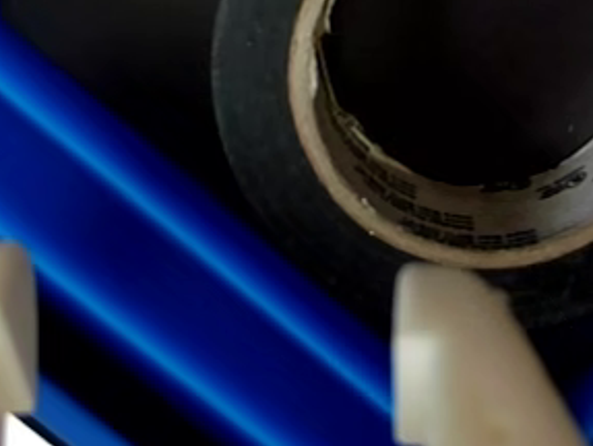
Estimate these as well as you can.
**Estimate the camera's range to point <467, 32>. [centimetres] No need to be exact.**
12

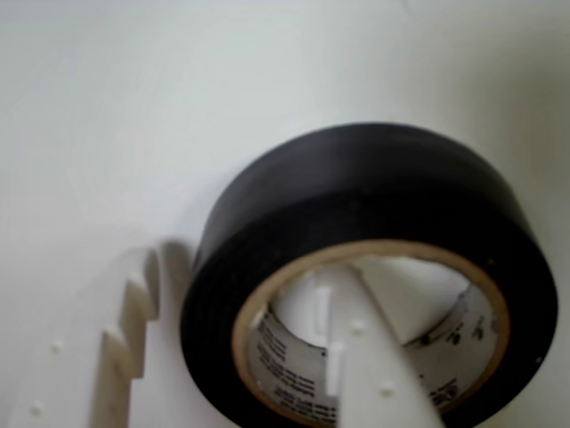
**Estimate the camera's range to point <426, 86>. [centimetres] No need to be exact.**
9

